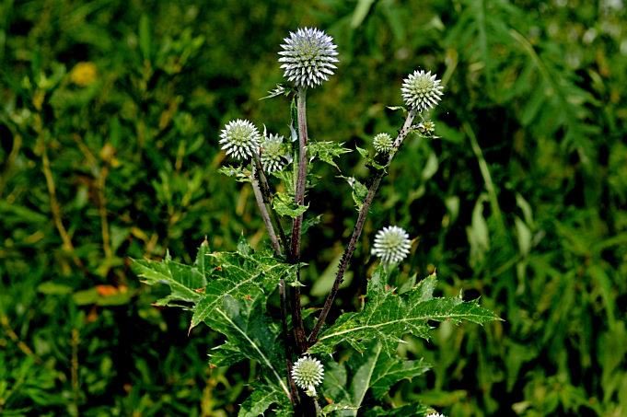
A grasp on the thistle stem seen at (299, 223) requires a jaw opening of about 0.007 meters.
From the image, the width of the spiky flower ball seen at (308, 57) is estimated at 0.043 meters.
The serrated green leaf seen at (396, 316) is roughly 0.063 meters across.
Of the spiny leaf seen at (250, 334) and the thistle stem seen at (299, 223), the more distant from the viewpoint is the spiny leaf.
